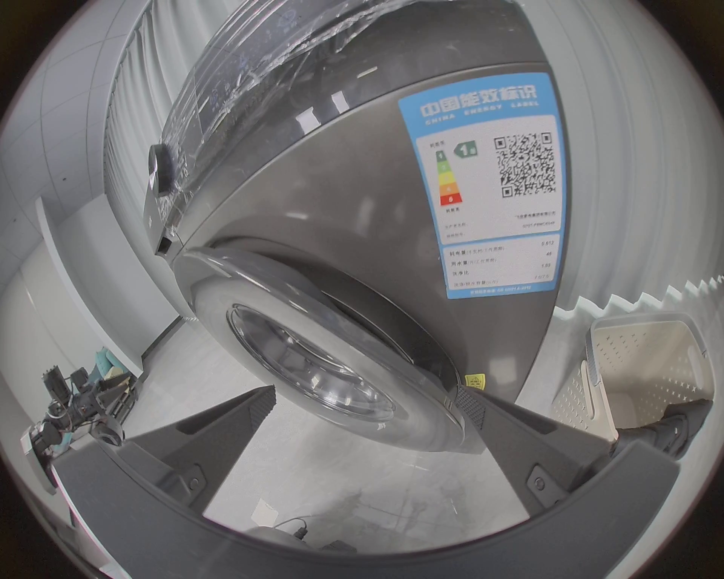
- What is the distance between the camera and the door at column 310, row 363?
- Relative to the camera, the door at column 310, row 363 sits at a depth of 44.4 cm.
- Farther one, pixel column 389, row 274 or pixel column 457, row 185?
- Comparing pixel column 389, row 274 with pixel column 457, row 185, the object at greater depth is pixel column 389, row 274.
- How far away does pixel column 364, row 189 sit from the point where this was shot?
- The distance from the camera to pixel column 364, row 189 comes out to 9.4 cm.
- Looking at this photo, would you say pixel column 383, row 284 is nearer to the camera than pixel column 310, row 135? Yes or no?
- No
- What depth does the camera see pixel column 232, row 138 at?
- In camera coordinates, pixel column 232, row 138 has a depth of 9.0 cm.
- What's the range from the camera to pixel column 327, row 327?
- Relative to the camera, pixel column 327, row 327 sits at a depth of 10.0 cm.
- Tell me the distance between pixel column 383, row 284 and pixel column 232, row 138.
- As the crow flies, pixel column 383, row 284 to pixel column 232, row 138 is 14.0 cm.
